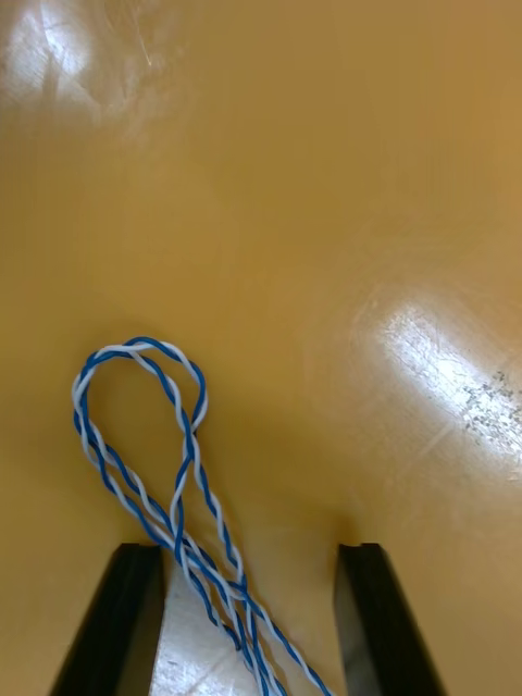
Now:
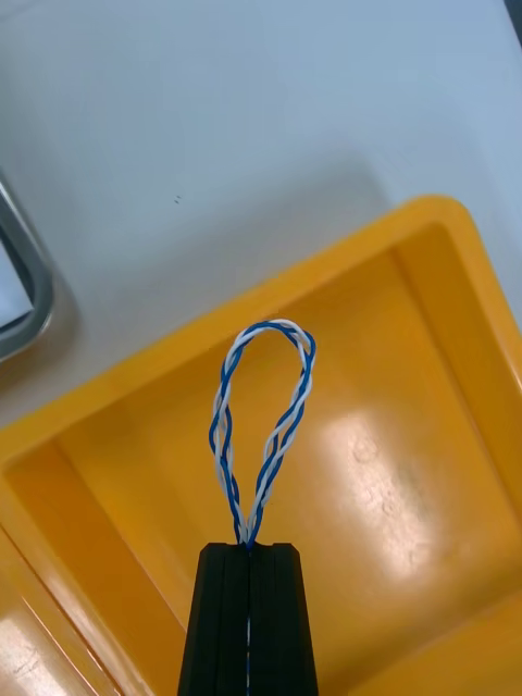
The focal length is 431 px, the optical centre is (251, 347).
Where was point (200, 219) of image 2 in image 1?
out of view
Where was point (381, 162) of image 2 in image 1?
out of view
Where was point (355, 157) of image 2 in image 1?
out of view
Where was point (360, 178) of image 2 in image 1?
out of view
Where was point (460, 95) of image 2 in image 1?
out of view
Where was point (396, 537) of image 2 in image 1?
out of view
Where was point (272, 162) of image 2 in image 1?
out of view
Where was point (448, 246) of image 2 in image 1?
out of view
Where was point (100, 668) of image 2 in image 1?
out of view
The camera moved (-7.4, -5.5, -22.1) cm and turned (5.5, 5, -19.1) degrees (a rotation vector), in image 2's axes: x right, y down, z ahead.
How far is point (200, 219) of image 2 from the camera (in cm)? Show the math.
Same point in image 1: out of view, so can't triangulate
Depth ≈ 28.6 cm
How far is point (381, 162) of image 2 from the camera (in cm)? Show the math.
Same point in image 1: out of view, so can't triangulate
Depth ≈ 29.5 cm
